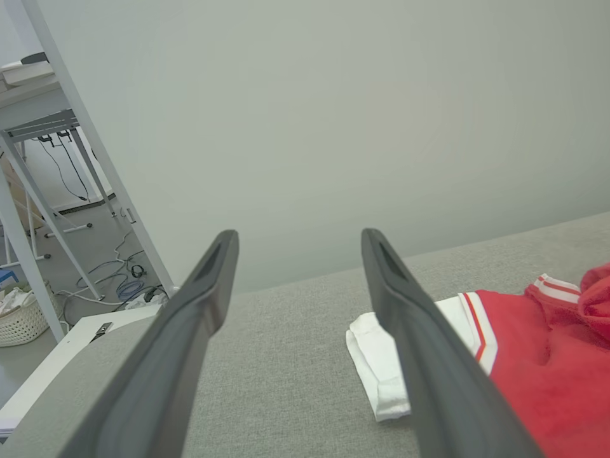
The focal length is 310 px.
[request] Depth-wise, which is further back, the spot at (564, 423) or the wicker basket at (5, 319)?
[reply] The wicker basket at (5, 319) is more distant.
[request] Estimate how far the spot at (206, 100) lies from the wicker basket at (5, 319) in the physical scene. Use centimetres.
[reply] The distance is about 114.0 cm.
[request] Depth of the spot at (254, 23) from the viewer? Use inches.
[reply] 18.3 in.
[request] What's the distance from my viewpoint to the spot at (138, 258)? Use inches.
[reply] The camera is 60.1 in from the spot at (138, 258).
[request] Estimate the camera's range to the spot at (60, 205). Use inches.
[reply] The camera is 93.4 in from the spot at (60, 205).
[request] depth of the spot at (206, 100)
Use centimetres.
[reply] Estimated at 52.3 cm.
